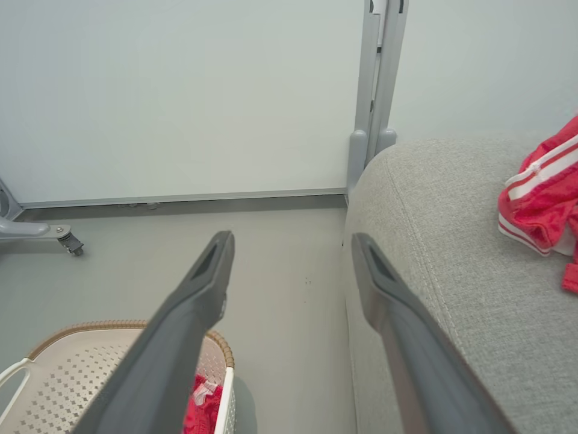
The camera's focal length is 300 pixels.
The estimated depth of the spot at pixel <531, 386> from the camera is 0.165 meters.
Seen from the camera, the spot at pixel <531, 40> lies at a depth of 0.570 meters.
The spot at pixel <253, 40> and the spot at pixel <53, 339> differ in depth, and the closer of them is the spot at pixel <53, 339>.
Looking through the camera, the spot at pixel <549, 21> is about 0.549 meters away.
Between the spot at pixel <282, 229> and the spot at pixel <432, 193>, the nearer to the camera turns out to be the spot at pixel <432, 193>.
The distance separating the spot at pixel <253, 40> and the spot at pixel <531, 386> is roughly 0.636 meters.
